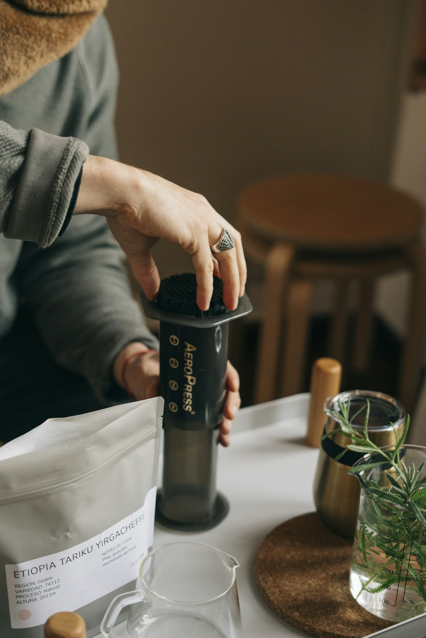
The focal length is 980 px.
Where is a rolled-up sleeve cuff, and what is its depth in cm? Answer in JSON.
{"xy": [45, 187], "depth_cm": 85.9}
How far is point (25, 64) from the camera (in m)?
1.055
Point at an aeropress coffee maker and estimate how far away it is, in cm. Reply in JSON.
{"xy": [192, 399], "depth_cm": 93.5}
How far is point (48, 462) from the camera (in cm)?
76.9
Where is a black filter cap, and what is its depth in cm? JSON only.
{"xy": [186, 296], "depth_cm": 90.8}
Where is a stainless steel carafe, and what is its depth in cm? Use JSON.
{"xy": [335, 473], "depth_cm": 95.8}
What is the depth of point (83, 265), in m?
1.346
